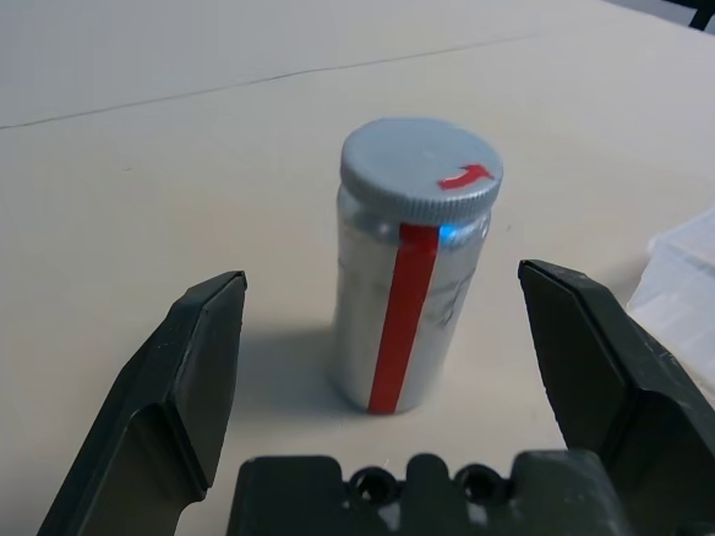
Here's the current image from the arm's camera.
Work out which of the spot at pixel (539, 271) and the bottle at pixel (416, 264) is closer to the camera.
spot at pixel (539, 271)
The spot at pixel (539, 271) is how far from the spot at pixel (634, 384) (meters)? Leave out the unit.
0.040
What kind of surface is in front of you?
It is a smooth, pale, cream-coloured surface that looks like a tabletop.
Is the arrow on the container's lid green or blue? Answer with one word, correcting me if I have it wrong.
Red
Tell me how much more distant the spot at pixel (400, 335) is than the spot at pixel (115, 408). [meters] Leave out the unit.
0.093
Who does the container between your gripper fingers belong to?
I can't tell who owns it from this photo.
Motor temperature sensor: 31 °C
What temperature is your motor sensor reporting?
My motor temperature sensor reads 31 °C.
